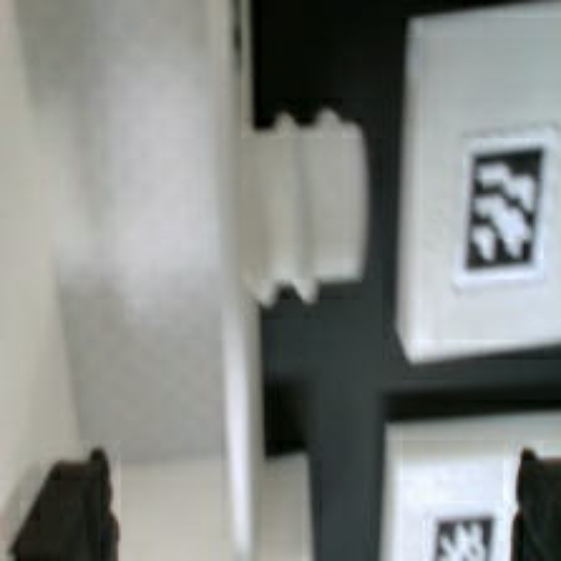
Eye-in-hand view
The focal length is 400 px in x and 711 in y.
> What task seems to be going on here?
Possibly reaching for the white knob-like piece
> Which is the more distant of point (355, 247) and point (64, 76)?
Point (64, 76)
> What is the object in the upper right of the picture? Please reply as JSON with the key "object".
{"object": "white box-like block with a black-and-white square marker on it"}
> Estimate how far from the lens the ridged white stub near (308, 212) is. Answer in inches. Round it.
3 inches
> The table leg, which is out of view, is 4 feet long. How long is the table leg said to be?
The table leg is said to be 4 feet long.
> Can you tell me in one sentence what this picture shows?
A blurry close-up shows a white ridged piece sticking out from a pale panel over a dark surface, with two white blocks bearing black-and-white square markers on the right and dark gripper tips at the bottom corners.
